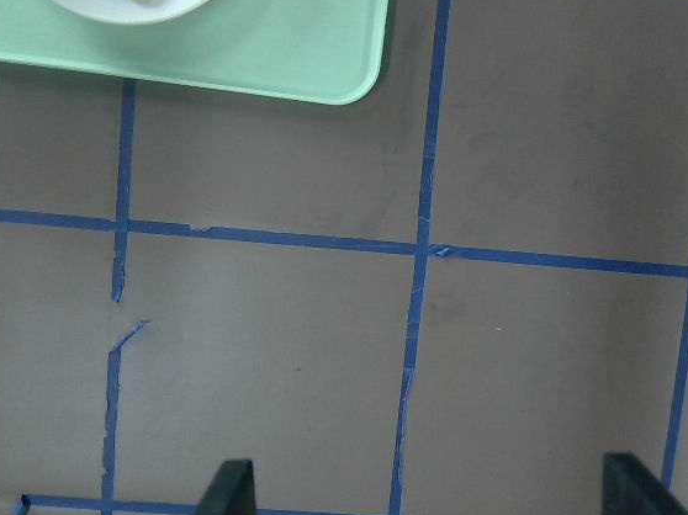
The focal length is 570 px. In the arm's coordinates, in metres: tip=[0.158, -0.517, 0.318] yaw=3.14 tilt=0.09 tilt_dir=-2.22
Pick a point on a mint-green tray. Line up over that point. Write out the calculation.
Mint-green tray: pixel (296, 33)
Where the gripper would land: (379, 323)
Error right in the picture ≈ -0.060 m
Error up in the picture ≈ 0.232 m
Picture right, in the arm's axes = (cos(yaw), sin(yaw)) = (cos(3.14), sin(3.14)) = (-1.000, 0.002)
Picture up, in the arm's axes = (-sin(yaw), cos(yaw)) = (-0.002, -1.000)
Move = error right × picture right + error up × picture up = -0.060 × (-1.000, 0.002) + 0.232 × (-0.002, -1.000) = (0.060, -0.232) m
Goal = tip + move = (0.158, -0.517) + (0.060, -0.232) = (0.218, -0.749) m
Length of the move = √(0.060² + (-0.232)²) = 0.240 m
Lined up before the move (within 0.02 m)? 0.240 ≥ 0.02, so no
